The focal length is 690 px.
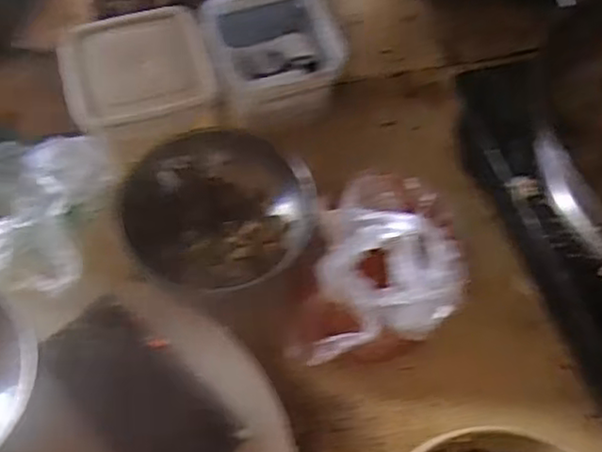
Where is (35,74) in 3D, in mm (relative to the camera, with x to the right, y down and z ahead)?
(-316, -181, 797)

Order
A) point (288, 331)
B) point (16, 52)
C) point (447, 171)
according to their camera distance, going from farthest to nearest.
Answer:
point (16, 52) > point (447, 171) > point (288, 331)

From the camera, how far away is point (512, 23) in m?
0.82

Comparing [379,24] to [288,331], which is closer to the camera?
[288,331]

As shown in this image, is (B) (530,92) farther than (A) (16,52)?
No

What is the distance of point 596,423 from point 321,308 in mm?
237

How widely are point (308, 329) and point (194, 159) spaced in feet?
0.64

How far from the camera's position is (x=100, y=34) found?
0.64 m

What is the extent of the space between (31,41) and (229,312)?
43.1 cm

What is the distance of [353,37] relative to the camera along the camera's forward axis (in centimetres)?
85.9

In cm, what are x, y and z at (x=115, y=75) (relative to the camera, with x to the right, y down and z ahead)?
(-17.2, -14.0, 62.6)

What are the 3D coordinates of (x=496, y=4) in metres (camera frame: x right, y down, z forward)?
(0.231, -0.263, 0.830)

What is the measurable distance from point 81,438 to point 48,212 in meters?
0.19

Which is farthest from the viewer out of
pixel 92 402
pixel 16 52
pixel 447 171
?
pixel 16 52

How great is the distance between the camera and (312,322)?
1.964 ft

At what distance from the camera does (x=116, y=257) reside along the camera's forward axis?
60.6 centimetres

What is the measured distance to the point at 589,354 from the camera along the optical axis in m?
0.54

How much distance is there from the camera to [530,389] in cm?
59.3

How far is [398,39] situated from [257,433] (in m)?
0.54

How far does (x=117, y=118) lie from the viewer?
61.2cm

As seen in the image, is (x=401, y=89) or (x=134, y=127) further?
(x=401, y=89)

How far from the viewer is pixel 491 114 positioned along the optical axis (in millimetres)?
584

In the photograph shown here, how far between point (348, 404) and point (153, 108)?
314 mm
